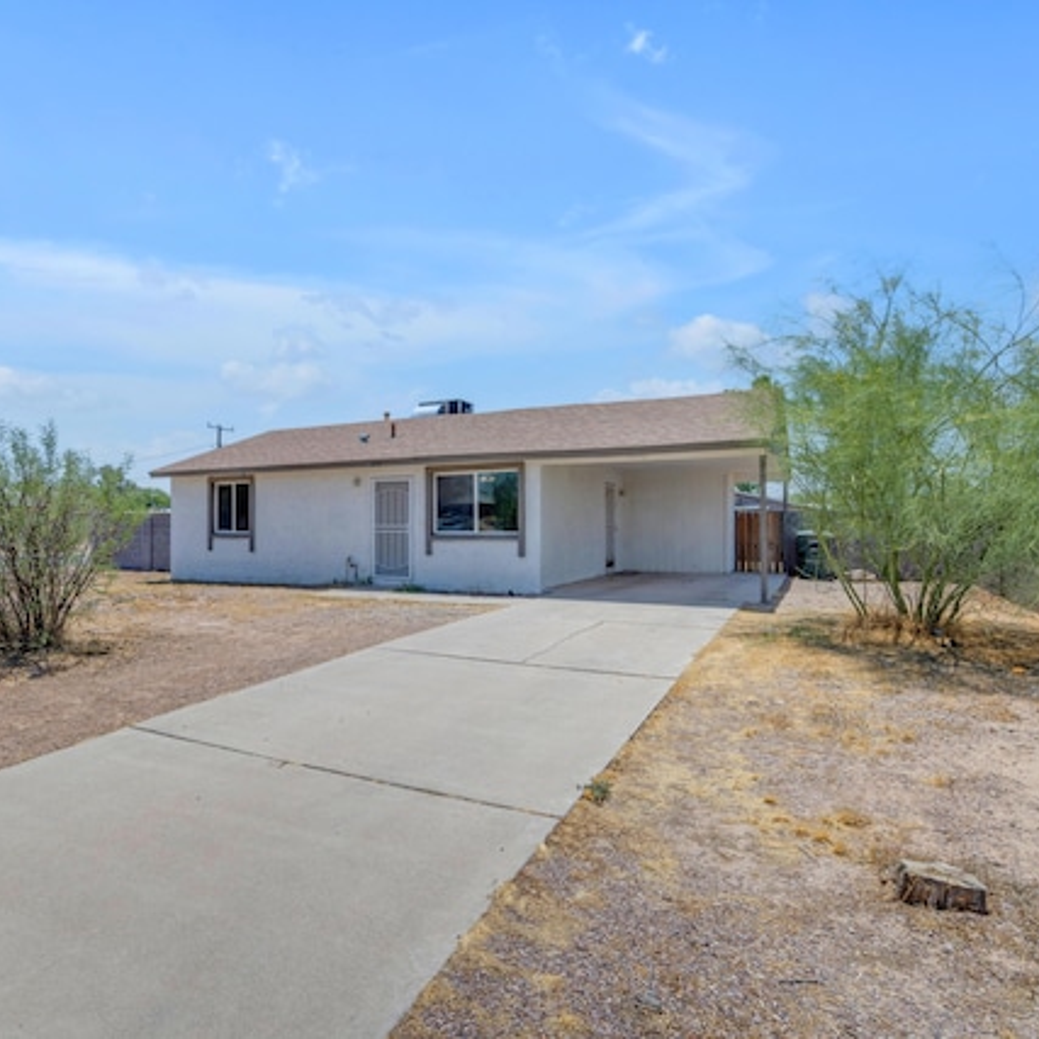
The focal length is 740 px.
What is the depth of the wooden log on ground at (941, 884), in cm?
294.9
